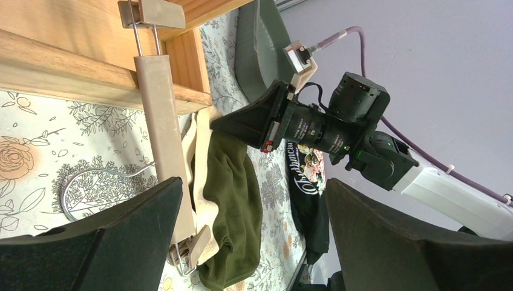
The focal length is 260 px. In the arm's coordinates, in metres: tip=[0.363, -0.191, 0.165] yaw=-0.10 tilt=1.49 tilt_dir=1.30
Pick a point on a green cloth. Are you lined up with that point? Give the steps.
Green cloth: at (232, 190)
Where the gripper would land if it went straight down: (79, 212)
Offset right in the image ≈ 0.190 m
Offset up in the image ≈ 0.076 m
Image right, in the arm's axes = (cos(yaw), sin(yaw)) = (cos(-0.10), sin(-0.10)) = (0.995, -0.100)
Image up, in the arm's axes = (-sin(yaw), cos(yaw)) = (0.100, 0.995)
Move = offset right · image right + offset up · image up = 0.190 · (0.995, -0.100) + 0.076 · (0.100, 0.995) = (0.197, 0.057) m
Target = tip + move = (0.363, -0.191) + (0.197, 0.057) = (0.560, -0.134) m
Length of the move = √(0.197² + 0.057²) = 0.205 m
Lined up (within 0.02 m)? 0.205 ≥ 0.02, so no
